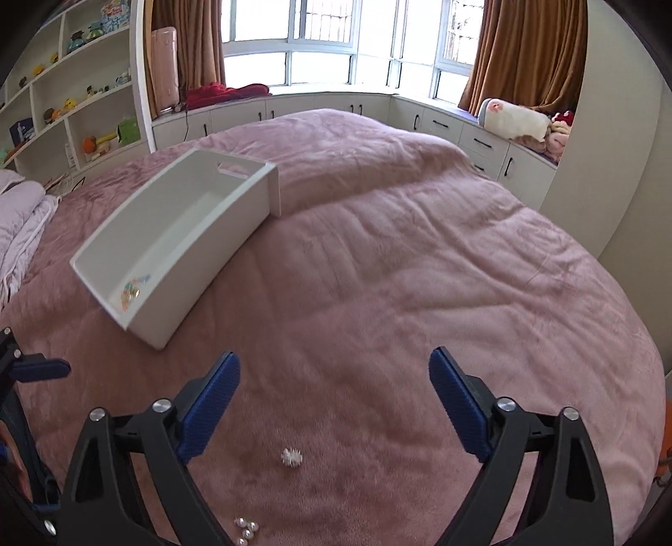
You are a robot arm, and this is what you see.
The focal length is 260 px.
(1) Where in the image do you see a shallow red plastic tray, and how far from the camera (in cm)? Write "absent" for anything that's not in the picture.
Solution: absent
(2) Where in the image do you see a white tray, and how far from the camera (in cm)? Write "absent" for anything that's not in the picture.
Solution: x=126, y=268, 31.1 centimeters
